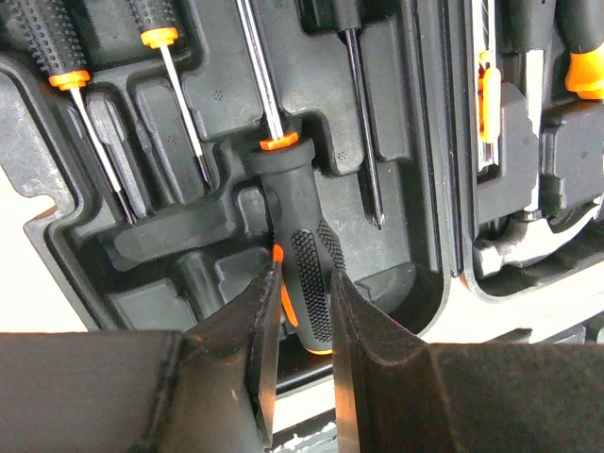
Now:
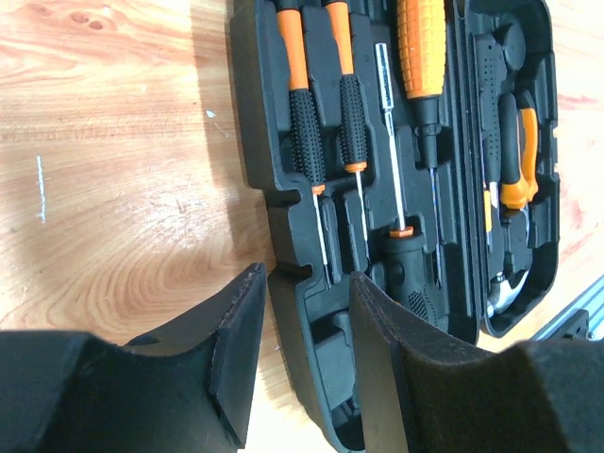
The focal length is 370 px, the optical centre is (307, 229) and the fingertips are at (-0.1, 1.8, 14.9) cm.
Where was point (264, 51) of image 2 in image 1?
out of view
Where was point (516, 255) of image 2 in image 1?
[572, 179]
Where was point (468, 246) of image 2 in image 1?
[429, 163]
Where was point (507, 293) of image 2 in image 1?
[541, 239]
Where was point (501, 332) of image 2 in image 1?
[502, 297]
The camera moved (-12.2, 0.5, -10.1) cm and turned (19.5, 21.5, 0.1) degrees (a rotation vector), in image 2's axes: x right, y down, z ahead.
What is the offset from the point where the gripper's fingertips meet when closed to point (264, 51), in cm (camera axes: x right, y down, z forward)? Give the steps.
Same point in image 1: out of view, so can't triangulate
Estimated depth ≈ 14.4 cm
Right of the camera = (x - centre x) · depth / focal length = (264 - 307) · 14.4 / 370 = -1.7 cm
Down from the camera = (y - centre y) · depth / focal length = (51 - 229) · 14.4 / 370 = -6.9 cm
From the fingertips = (right, down, depth) - fingertips = (-1.7, -6.9, 14.4) - (-0.1, 1.8, 14.9) = (-1.6, -8.7, -0.5) cm
Would the fingertips close on that exact spot? no
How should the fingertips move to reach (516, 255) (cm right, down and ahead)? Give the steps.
Same point in image 1: (572, 179)
Lens distortion: small
Without the rotation = (572, 179) rotated by (-19.5, -21.5, -0.1) degrees = (401, 305)
Disparity in x = 401 - 516 = -115 px
Pixels from centre = 401 - 307 = 94 px
Depth = (focal length · move right - pixels from centre · move ahead) / disparity = (370 · (-12.2) - 94 · (-10.1)) / (-115) = (-4514 - (-949.4)) / (-115) = -3564.6 / (-115) = 31.0 cm
Right of the camera ≈ 17.7 cm
Down from the camera ≈ 2.2 cm
From the fingertips = (right, down, depth) - fingertips = (17.7, 2.2, 31.0) - (-0.1, 1.8, 14.9) = (17.8, 0.4, 16.1) cm
Would the fingertips close on that exact spot? no
